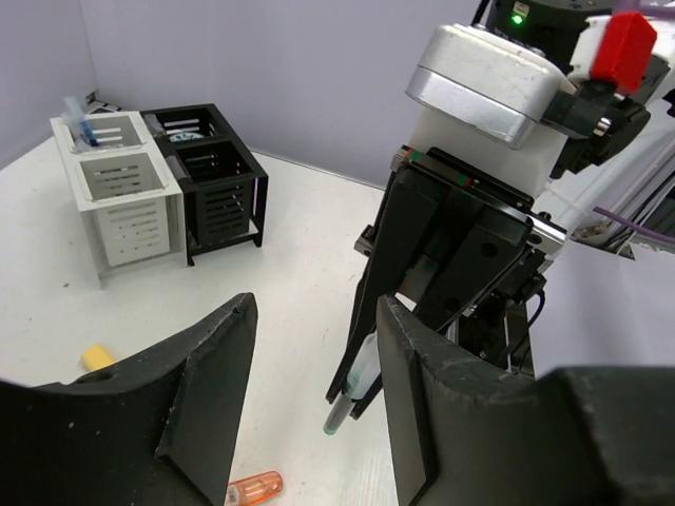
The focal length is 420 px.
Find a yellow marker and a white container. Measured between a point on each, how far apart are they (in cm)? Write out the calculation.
Yellow marker: at (97, 357), depth: about 43.8 cm
White container: at (118, 218), depth: about 46.3 cm
Gap in the image plane: about 15.1 cm
Depth gap = 46.3 - 43.8 = 2.5 cm
Total distance = sqrt(gap in the image plane^2 + depth gap^2) = sqrt(15.1^2 + 2.5^2) = 15.3 cm
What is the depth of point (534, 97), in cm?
12.1
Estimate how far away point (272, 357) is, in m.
0.497
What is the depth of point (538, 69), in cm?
11.9
